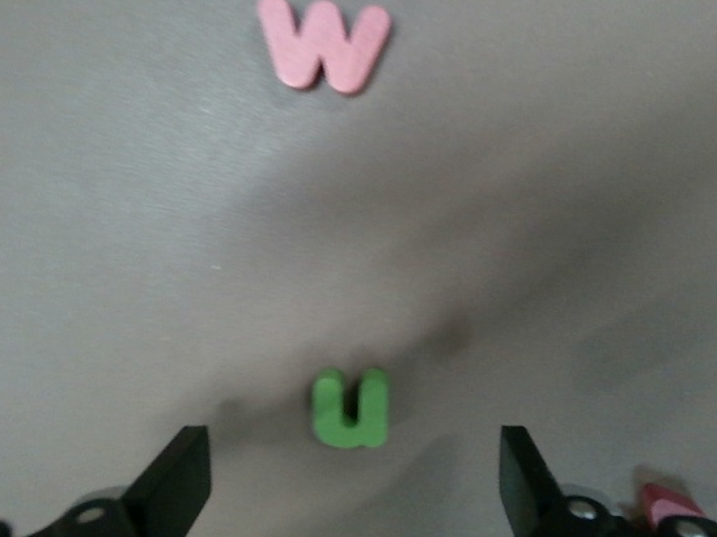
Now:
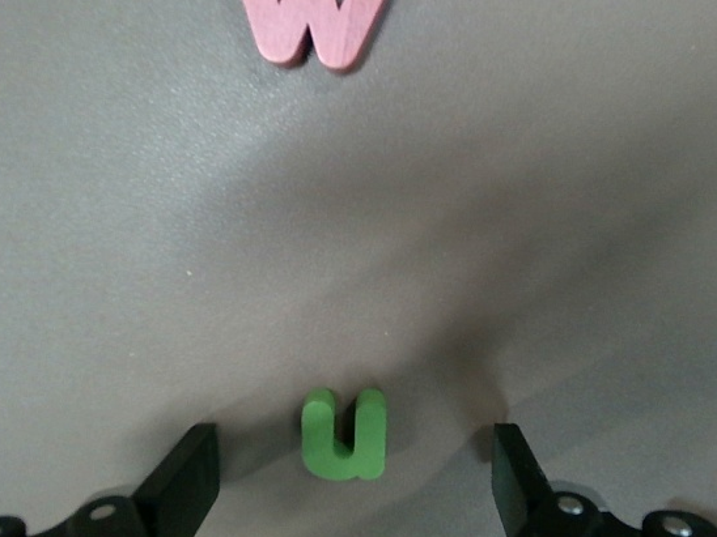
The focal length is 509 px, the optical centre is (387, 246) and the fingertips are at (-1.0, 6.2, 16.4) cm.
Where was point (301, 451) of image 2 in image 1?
[312, 422]
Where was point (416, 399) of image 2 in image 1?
[415, 377]
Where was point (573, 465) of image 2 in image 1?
[550, 437]
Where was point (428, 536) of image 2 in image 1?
[423, 500]
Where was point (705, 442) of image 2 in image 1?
[665, 415]
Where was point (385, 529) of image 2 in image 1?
[385, 493]
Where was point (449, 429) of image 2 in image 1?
[444, 403]
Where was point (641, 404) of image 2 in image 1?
[609, 382]
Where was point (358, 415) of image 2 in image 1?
[362, 391]
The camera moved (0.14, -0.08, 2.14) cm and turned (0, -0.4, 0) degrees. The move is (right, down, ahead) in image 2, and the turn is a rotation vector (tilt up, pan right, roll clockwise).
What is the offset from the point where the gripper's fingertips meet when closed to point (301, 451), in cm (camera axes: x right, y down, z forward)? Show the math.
Same point in image 1: (312, 422)
Lens distortion: small
Without the rotation = (312, 422) rotated by (0, 0.4, 0) degrees = (316, 422)
Parallax in y = 422 - 451 = -29 px
Pixels from centre = 422 - 246 = 176 px
Depth = (focal length * move down - pixels from centre * move ahead) / parallax = (509 * (-0.08) - 176 * 2.14) / (-29) = (-40.72 - 376.64) / (-29) = -417.36 / (-29) = 14.4 cm
Right of the camera = (x - centre x) * depth / focal length = (301 - 387) * 14.4 / 509 = -2.4 cm
Down from the camera = (y - centre y) * depth / focal length = (451 - 246) * 14.4 / 509 = 5.8 cm
From the fingertips = (right, down, depth) - fingertips = (-2.4, 5.8, 14.4) - (-1.0, 6.2, 16.4) = (-1.4, -0.4, -2.0) cm
Is that point where the fingertips would close? yes
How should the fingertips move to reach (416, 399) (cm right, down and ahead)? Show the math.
Same point in image 1: (415, 377)
Lens distortion: small
Without the rotation = (415, 377) rotated by (0, 0.4, 0) degrees = (419, 377)
Parallax in y = 377 - 399 = -22 px
Pixels from centre = 377 - 246 = 131 px
Depth = (focal length * move down - pixels from centre * move ahead) / parallax = (509 * (-0.08) - 131 * 2.14) / (-22) = (-40.72 - 280.34) / (-22) = -321.06 / (-22) = 14.6 cm
Right of the camera = (x - centre x) * depth / focal length = (416 - 387) * 14.6 / 509 = 0.8 cm
Down from the camera = (y - centre y) * depth / focal length = (399 - 246) * 14.6 / 509 = 4.4 cm
From the fingertips = (right, down, depth) - fingertips = (0.8, 4.4, 14.6) - (-1.0, 6.2, 16.4) = (1.8, -1.8, -1.8) cm
Is that point where the fingertips would close? no
